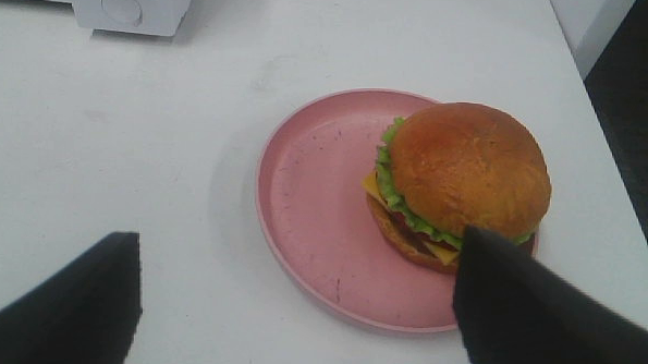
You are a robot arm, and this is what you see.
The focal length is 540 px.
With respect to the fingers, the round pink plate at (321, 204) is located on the right.
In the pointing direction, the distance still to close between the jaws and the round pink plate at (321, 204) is 10.4 in.
